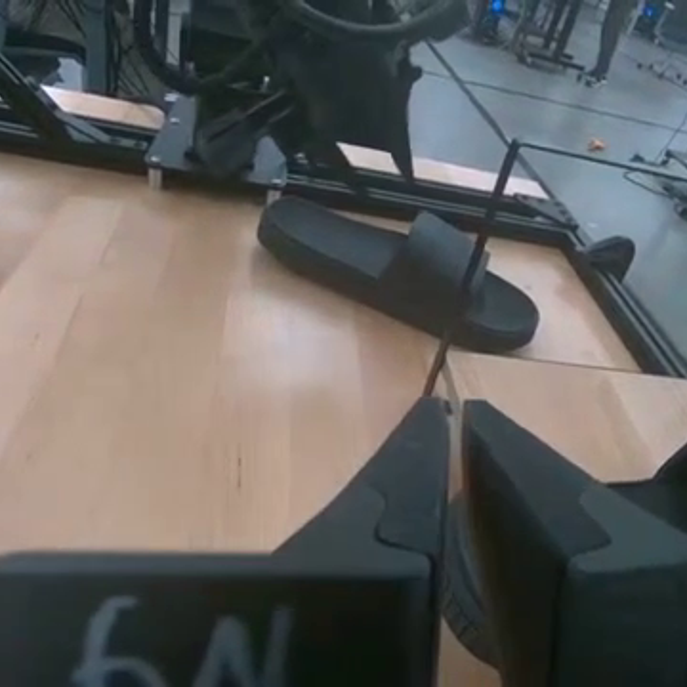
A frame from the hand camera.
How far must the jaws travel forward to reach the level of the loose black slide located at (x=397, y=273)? 35.9 cm.
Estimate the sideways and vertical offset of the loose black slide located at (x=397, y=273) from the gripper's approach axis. Left by 0.7 cm and down by 6.1 cm.
